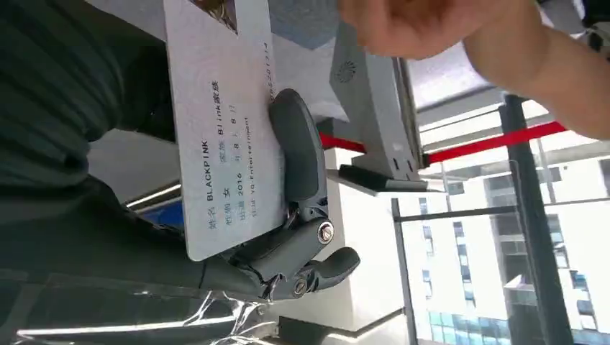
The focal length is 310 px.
what depth is the spot at [337, 203] at
[centimeters] Just the number. 315
Please tell me the depth of the spot at [340, 191] as seen from the camera. [centimeters] Just the number. 317
the depth at the spot at [437, 72]? [centimeters] Just the number. 253
